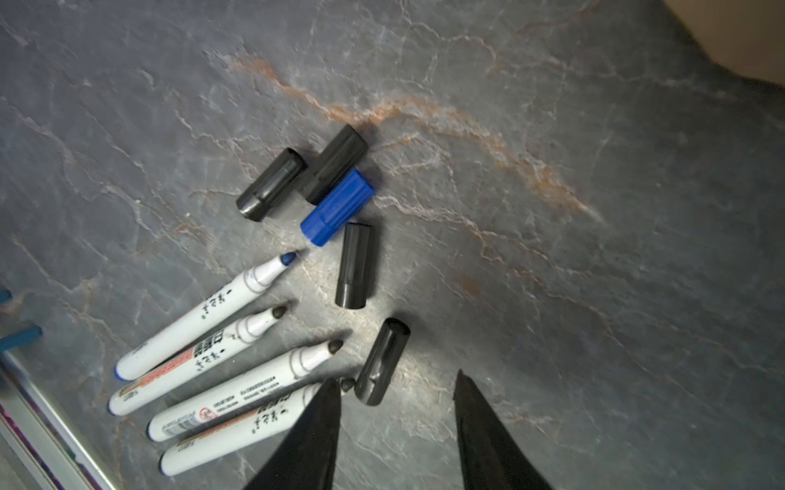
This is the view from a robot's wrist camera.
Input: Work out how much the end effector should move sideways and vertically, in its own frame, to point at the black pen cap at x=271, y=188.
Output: The sideways and vertical offset from the gripper's axis to the black pen cap at x=271, y=188 is 5.4 cm left and 5.0 cm up.
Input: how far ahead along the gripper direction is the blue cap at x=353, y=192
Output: I'd say 4.9 cm.
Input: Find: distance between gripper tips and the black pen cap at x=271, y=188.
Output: Around 9.4 cm to the black pen cap at x=271, y=188.
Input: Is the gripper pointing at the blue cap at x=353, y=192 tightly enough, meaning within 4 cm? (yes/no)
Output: No
